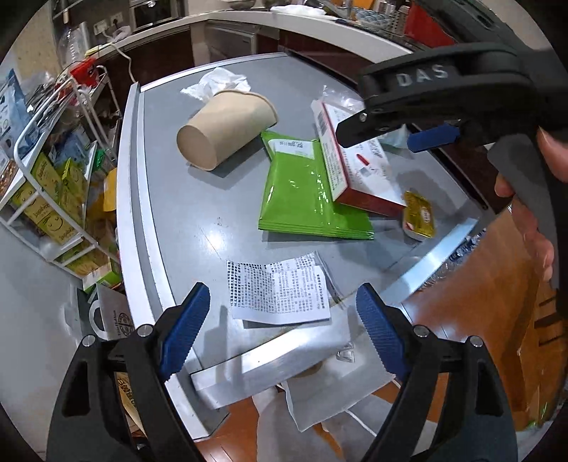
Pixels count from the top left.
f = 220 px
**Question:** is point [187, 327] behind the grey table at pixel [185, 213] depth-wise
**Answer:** No.

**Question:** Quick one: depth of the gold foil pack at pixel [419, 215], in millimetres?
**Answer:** Its depth is about 171 mm.

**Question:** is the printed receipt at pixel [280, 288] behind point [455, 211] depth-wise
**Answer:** No.

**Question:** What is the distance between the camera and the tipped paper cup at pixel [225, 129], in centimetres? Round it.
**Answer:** Around 18 cm.

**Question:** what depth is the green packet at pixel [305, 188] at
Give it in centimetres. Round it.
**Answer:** 17 cm, roughly.

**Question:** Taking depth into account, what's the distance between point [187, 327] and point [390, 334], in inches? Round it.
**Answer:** It comes to 3 in.

